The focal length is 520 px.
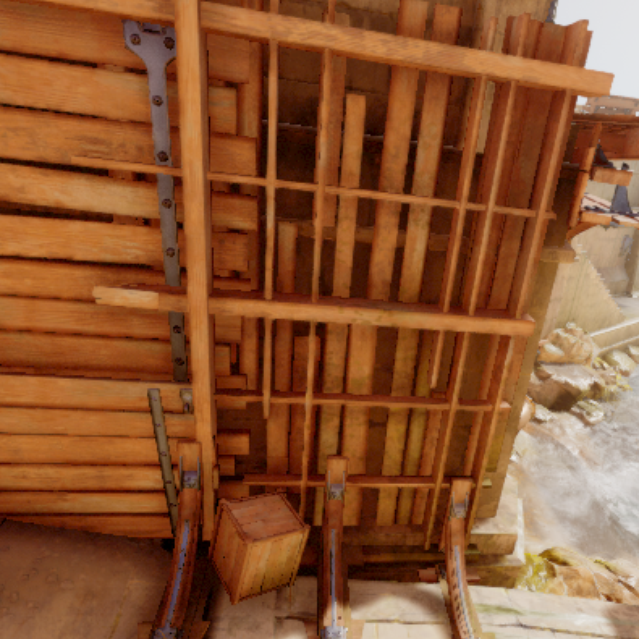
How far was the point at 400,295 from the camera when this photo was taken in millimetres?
4437

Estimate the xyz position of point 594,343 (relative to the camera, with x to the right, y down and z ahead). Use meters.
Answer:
(9.29, 0.79, 16.34)

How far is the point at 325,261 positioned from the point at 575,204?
207cm

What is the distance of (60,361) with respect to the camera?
4.56m

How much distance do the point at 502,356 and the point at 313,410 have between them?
70.7 inches

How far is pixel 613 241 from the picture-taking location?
21.2 metres

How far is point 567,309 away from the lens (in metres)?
15.1

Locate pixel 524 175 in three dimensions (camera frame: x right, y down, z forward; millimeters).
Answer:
(1664, -1148, 4130)

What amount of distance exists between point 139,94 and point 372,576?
15.3ft

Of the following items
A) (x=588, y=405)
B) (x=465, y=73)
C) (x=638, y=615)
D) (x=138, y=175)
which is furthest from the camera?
(x=588, y=405)

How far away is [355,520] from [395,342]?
197cm

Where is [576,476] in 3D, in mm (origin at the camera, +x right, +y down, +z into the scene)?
(6032, 3667, 11069)

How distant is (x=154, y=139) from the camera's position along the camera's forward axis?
13.2 ft

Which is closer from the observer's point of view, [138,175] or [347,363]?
[138,175]

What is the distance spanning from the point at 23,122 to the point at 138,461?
8.55 ft

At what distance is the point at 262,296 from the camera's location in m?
4.25

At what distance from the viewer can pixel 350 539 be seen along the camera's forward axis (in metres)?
5.08

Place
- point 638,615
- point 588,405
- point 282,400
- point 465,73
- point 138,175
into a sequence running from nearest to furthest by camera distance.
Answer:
1. point 465,73
2. point 138,175
3. point 282,400
4. point 638,615
5. point 588,405

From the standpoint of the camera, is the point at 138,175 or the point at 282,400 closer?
the point at 138,175

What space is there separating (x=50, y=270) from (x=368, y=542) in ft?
12.1

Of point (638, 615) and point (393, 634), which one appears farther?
point (638, 615)

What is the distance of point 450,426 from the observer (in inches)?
180

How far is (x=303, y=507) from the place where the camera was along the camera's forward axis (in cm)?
484
